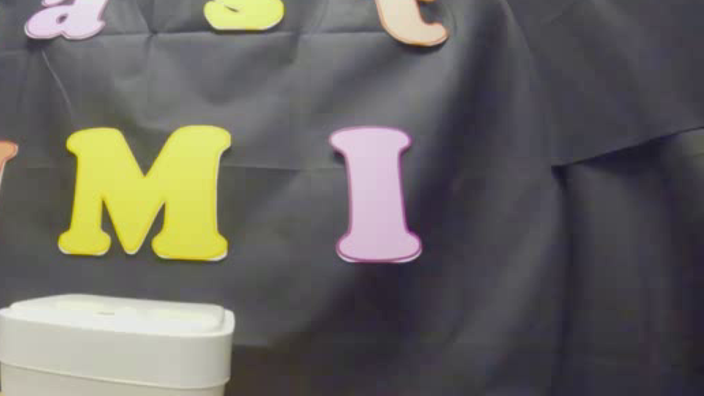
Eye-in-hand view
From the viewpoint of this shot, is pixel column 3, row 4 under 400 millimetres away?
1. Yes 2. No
2
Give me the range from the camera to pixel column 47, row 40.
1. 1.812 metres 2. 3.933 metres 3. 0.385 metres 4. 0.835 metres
4
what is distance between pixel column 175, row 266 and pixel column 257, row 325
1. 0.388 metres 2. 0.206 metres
2
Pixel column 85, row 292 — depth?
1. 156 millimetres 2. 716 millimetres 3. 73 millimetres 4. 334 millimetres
2
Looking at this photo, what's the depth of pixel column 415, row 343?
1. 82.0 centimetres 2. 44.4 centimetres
1
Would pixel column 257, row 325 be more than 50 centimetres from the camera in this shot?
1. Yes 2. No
1
